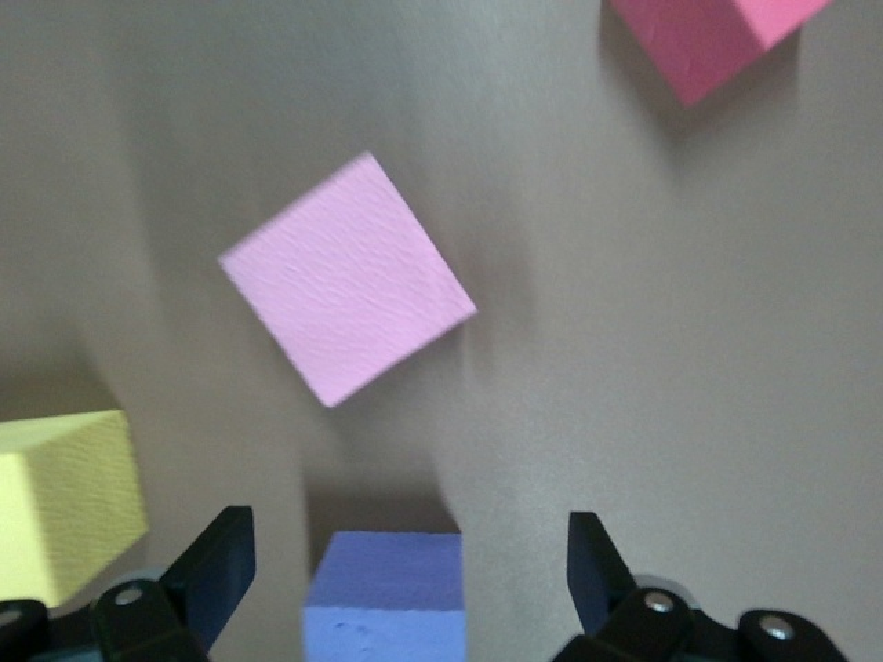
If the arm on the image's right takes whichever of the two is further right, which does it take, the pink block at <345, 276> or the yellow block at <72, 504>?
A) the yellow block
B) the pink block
B
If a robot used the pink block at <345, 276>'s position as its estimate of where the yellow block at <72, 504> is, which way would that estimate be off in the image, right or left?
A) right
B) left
A
